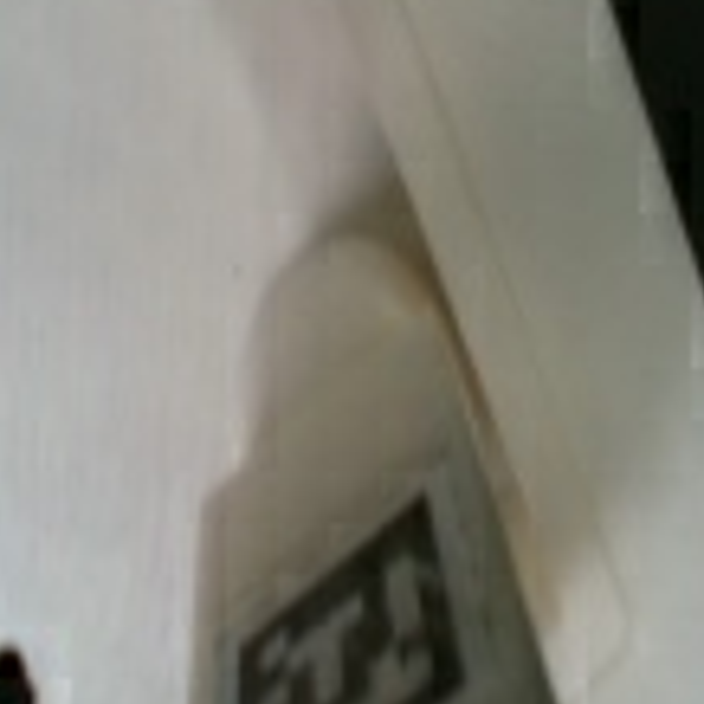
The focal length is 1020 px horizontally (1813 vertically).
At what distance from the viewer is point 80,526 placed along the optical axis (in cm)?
15.2

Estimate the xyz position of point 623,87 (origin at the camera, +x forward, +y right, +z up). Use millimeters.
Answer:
(119, 32, 18)

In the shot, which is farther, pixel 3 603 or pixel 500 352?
pixel 3 603

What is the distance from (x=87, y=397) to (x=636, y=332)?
0.077 metres

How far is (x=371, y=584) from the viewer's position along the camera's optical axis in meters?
0.096

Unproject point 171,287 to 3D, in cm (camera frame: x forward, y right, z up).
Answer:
(14.6, -2.6, 0.5)

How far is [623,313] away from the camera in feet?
0.409

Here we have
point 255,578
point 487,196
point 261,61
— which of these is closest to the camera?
point 255,578

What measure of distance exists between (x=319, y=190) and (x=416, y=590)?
5.9 cm

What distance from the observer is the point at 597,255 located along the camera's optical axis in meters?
0.123

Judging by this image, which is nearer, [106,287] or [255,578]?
[255,578]

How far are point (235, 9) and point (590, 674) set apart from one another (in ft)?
0.226

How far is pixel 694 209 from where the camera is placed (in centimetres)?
15.2

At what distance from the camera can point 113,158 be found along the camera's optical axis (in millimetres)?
142

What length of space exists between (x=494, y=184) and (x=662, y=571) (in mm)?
37

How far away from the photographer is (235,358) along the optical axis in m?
0.149

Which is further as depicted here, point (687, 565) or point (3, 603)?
point (3, 603)

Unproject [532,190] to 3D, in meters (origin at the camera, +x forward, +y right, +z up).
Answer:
(0.121, 0.022, 0.011)

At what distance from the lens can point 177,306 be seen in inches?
5.77

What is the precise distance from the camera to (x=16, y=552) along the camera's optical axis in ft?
0.498

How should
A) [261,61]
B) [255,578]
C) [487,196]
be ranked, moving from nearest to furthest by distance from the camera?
[255,578] → [487,196] → [261,61]

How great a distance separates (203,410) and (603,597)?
0.191 feet
